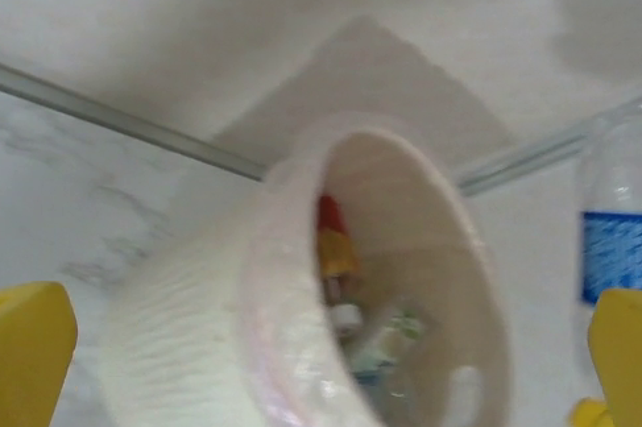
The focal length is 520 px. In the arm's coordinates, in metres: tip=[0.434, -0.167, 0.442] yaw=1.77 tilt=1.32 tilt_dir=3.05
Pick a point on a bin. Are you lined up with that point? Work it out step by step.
Bin: pixel (183, 352)
Where the gripper would land if lowered straight down: left of the image
Offset right in the image ≈ 0.146 m
Offset up in the image ≈ 0.082 m
Image right, in the arm's axes = (cos(yaw), sin(yaw)) = (cos(1.77), sin(1.77)) = (-0.198, 0.980)
Image up, in the arm's axes = (-sin(yaw), cos(yaw)) = (-0.980, -0.198)
Move = offset right * image right + offset up * image up = 0.146 * (-0.198, 0.980) + 0.082 * (-0.980, -0.198) = (-0.109, 0.127) m
Target = tip + move = (0.434, -0.167) + (-0.109, 0.127) = (0.325, -0.040) m
Distance to move = sqrt((-0.109)^2 + 0.127^2) = 0.167 m
Lined up (within 0.02 m)? 0.167 >= 0.02, so no
